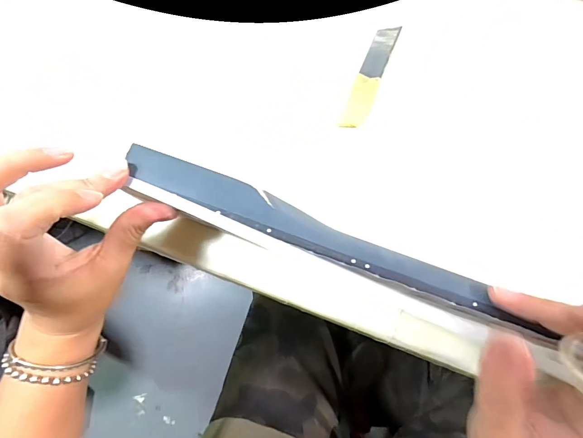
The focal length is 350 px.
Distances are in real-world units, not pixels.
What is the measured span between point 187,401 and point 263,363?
62.2cm

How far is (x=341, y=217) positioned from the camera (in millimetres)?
602

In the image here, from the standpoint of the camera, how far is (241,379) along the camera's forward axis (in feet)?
1.396

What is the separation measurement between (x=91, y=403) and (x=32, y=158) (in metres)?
0.972

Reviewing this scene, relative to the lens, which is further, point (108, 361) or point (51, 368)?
point (108, 361)

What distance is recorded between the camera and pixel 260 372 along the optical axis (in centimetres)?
41.8

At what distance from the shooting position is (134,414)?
0.907 m

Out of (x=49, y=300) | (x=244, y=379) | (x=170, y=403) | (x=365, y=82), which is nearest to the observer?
(x=49, y=300)

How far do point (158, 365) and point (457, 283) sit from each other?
934 mm

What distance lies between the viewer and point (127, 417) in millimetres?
911

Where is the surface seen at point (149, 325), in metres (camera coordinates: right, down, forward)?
(-0.385, 0.288, 0.934)

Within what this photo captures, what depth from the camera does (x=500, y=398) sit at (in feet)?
0.466

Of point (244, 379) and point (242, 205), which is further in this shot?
point (244, 379)

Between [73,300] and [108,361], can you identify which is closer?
[73,300]

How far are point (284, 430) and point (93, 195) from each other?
0.345 metres

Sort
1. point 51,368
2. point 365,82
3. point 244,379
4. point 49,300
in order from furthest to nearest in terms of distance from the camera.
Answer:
point 244,379, point 365,82, point 51,368, point 49,300

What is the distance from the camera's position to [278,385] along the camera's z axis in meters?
0.408

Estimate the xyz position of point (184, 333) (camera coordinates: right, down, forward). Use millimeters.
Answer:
(-292, 311, 944)

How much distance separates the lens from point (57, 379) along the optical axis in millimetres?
223

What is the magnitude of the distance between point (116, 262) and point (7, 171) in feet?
0.235

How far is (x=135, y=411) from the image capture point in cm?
90.8

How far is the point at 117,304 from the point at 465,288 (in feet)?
3.066

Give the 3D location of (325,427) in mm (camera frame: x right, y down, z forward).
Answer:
(41, 251, 415)
